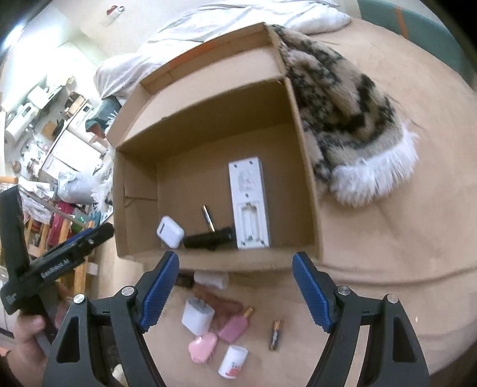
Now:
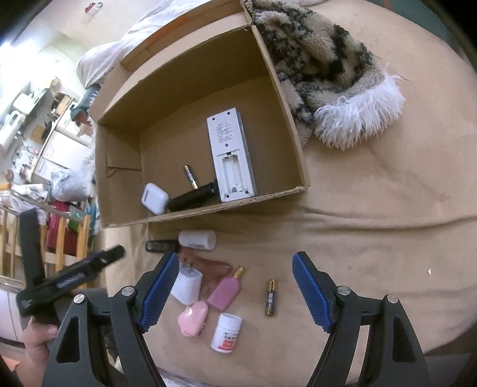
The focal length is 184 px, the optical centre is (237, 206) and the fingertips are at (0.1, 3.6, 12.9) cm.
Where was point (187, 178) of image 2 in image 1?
[204, 219]
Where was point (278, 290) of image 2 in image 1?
[282, 330]
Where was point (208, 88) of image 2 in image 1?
[231, 130]
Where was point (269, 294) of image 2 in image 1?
[274, 332]
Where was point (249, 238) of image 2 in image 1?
[260, 283]
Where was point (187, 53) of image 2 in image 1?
[217, 97]
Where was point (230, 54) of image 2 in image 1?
[258, 102]
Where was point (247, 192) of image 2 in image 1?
[262, 242]
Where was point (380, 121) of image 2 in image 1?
[392, 184]
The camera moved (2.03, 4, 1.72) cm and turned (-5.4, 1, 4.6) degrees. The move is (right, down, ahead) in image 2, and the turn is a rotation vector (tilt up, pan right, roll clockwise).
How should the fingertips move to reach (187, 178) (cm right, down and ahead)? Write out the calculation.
Same point in image 1: (204, 219)
Lens distortion: small
Without the rotation = (204, 219) rotated by (5.4, -1, -4.6) degrees = (201, 204)
Parallax in y = 204 - 178 = 26 px
Pixels from centre = 204 - 206 = -2 px
Depth = (focal length · move down - pixels from centre · move ahead) / parallax = (184 · 4 - (-2) · 1.72) / 26 = (736 - (-3.44)) / 26 = 739.44 / 26 = 28.4 cm
Right of the camera ≈ -8.0 cm
Down from the camera ≈ -4.4 cm
From the fingertips = (right, down, depth) - fingertips = (-8.0, -4.4, 28.4) - (0.1, 3.6, 12.9) = (-8.1, -8.0, 15.5) cm
Is that point where the fingertips would close? no
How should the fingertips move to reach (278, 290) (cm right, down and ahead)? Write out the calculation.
Same point in image 1: (282, 330)
Lens distortion: too large to triangulate
Depth ≈ 19.0 cm
Right of the camera ≈ 4.6 cm
Down from the camera ≈ 9.7 cm
From the fingertips = (right, down, depth) - fingertips = (4.6, 9.7, 19.0) - (0.1, 3.6, 12.9) = (4.5, 6.1, 6.1) cm
Is that point where the fingertips would close? no
